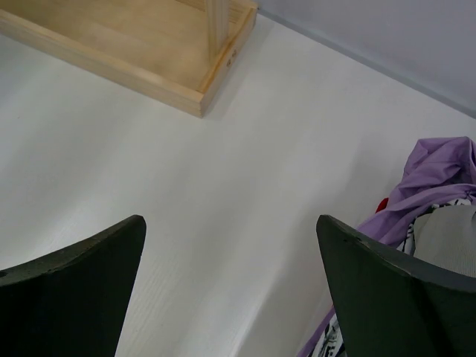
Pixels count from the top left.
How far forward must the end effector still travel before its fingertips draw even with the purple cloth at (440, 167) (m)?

0.132 m

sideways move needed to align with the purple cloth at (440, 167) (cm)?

Right by 22.6 cm

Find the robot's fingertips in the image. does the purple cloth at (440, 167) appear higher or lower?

Higher

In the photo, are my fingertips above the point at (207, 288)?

Yes

